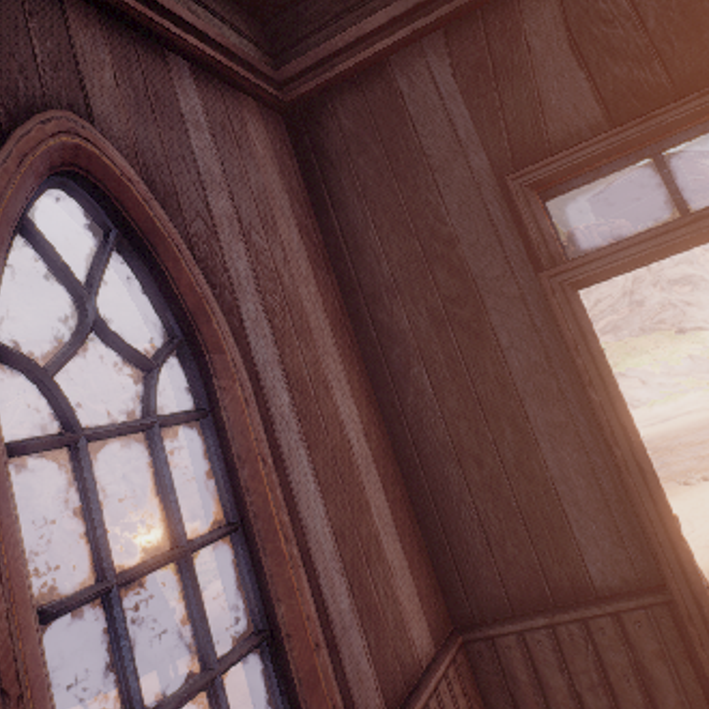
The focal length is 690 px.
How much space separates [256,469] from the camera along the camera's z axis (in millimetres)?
2400

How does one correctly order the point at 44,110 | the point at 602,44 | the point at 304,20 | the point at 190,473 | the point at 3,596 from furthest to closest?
the point at 190,473 → the point at 304,20 → the point at 602,44 → the point at 44,110 → the point at 3,596

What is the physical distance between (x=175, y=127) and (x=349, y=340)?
4.77ft

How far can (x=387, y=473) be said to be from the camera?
11.7ft

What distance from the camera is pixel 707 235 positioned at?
3.03 meters

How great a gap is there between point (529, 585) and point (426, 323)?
1.32 meters

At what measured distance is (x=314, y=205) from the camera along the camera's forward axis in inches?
151

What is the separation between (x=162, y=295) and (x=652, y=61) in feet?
8.25

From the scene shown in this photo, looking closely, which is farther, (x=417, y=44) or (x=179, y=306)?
(x=417, y=44)

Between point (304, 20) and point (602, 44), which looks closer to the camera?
point (602, 44)

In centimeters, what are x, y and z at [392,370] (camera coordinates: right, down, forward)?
(19, 6, 370)

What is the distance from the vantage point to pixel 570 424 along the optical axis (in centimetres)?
337

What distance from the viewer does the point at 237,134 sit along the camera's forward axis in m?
3.28

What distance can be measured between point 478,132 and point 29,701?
3011 mm

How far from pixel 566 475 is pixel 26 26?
2935mm

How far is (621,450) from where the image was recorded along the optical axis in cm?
321

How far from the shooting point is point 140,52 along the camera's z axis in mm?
2705

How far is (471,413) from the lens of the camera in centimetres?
355

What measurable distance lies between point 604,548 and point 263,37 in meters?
3.25

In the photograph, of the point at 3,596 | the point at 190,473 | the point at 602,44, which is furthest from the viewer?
the point at 190,473

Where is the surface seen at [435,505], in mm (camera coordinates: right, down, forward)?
(397, 728, 3645)

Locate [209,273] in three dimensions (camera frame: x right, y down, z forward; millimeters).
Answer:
(-570, -327, 2652)

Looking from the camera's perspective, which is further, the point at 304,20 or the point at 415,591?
the point at 304,20
